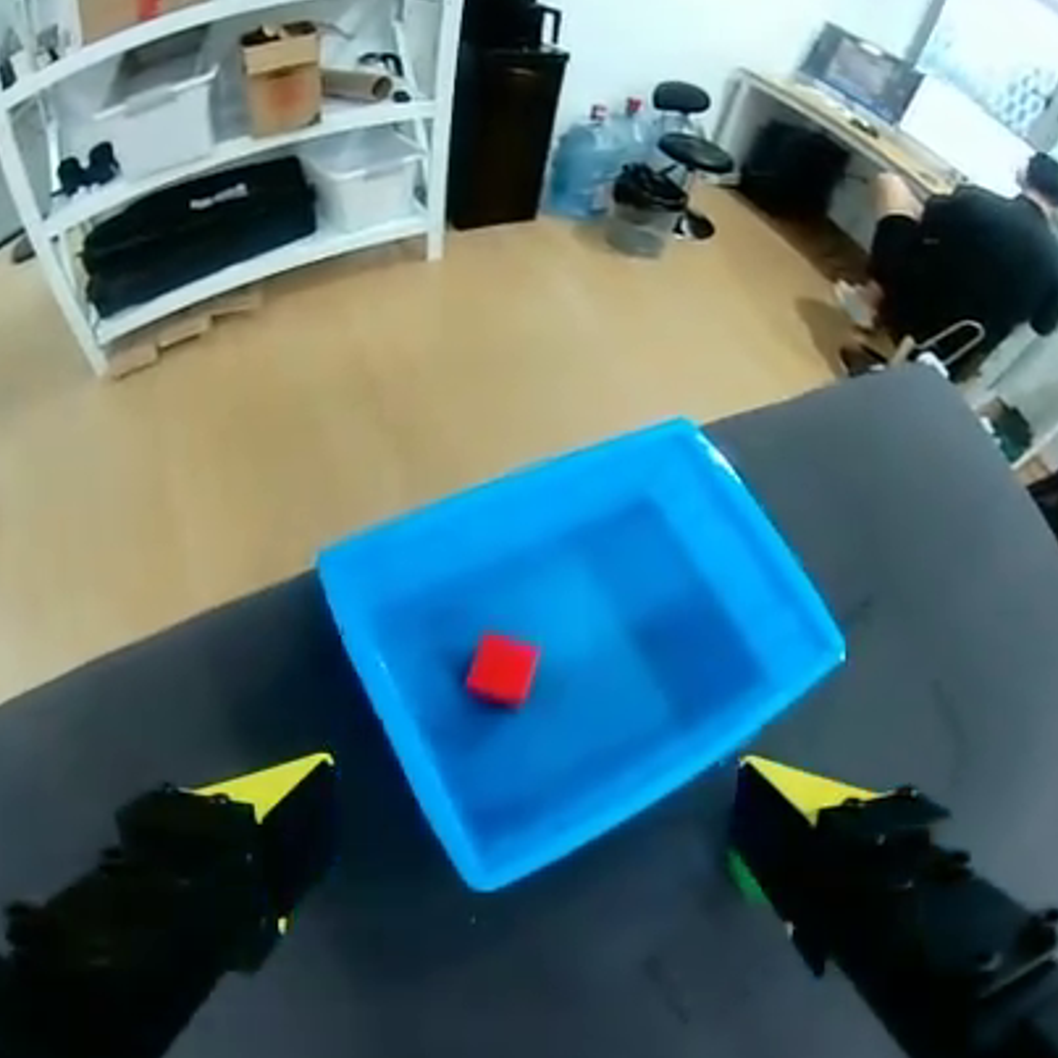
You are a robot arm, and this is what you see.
**Question:** If the left arm grips the blue plastic box at column 628, row 552 across its width and the right arm grips the small red cube at column 500, row 676 the same way, which arm's gripper is open narrower, right arm or left arm?
**Answer:** right arm

**Question:** With a single light equally far from each, which of the blue plastic box at column 628, row 552 or the small red cube at column 500, row 676 would shade a tinier patch of the surface behind it?
**Answer:** the small red cube

